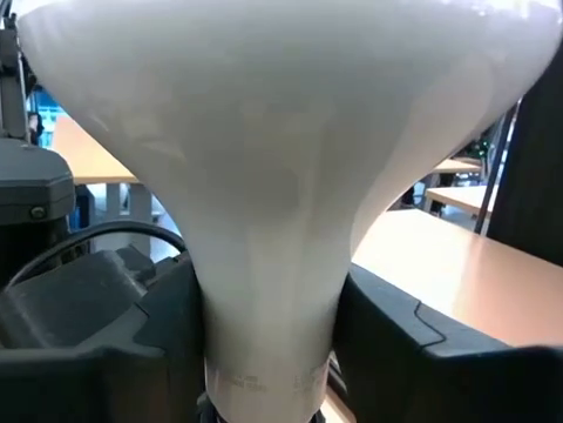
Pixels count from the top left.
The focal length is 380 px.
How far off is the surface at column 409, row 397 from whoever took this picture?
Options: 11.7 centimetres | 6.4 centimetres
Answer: 6.4 centimetres
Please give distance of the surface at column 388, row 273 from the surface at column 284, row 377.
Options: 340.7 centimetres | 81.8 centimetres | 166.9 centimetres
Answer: 81.8 centimetres
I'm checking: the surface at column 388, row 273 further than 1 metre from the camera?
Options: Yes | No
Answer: No
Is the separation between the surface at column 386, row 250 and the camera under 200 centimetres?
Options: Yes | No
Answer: Yes
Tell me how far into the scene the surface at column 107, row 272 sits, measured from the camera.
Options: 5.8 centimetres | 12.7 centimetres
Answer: 12.7 centimetres
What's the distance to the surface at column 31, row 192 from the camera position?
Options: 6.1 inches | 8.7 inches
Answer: 6.1 inches
